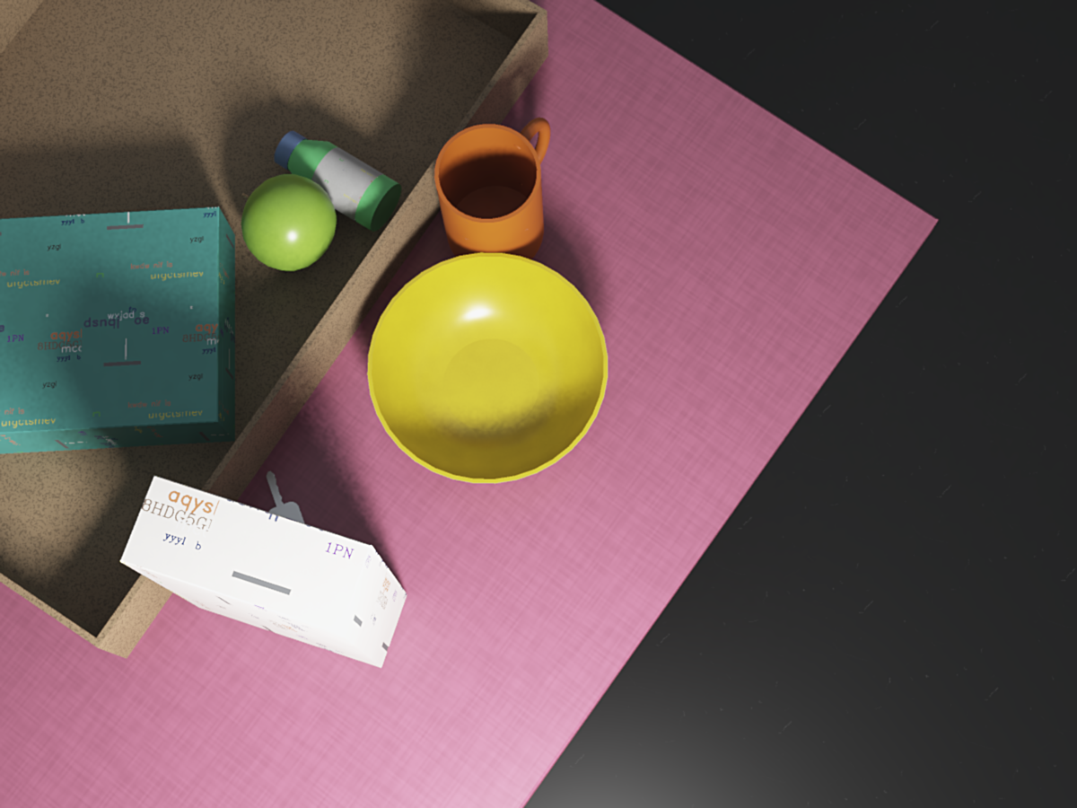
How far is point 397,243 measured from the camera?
1.231 metres

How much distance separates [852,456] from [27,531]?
1.223 meters

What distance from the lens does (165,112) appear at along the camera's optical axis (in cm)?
131.0

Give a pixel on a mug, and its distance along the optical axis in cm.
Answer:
[493, 188], 128.4 cm

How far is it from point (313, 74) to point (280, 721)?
1.756 ft

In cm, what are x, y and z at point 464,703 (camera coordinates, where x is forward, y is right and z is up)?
(118.0, -5.6, -22.6)

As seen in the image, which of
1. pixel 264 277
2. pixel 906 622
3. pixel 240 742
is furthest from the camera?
pixel 906 622

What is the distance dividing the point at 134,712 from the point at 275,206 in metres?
0.400

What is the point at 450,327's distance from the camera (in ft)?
4.091

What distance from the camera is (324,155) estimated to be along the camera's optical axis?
1.249 m

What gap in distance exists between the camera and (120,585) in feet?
3.957

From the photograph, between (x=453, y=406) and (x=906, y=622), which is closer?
(x=453, y=406)

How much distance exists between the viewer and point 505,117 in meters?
1.305

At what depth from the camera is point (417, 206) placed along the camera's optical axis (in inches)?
48.23

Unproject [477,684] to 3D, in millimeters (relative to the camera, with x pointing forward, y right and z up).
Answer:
(1183, -47, -213)

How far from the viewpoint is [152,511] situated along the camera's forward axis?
99.9 centimetres

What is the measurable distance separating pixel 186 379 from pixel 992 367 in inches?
51.77

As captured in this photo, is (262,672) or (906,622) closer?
(262,672)

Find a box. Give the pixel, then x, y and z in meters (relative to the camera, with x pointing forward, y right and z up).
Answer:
(267, 570), at (0.988, -0.172, -0.105)
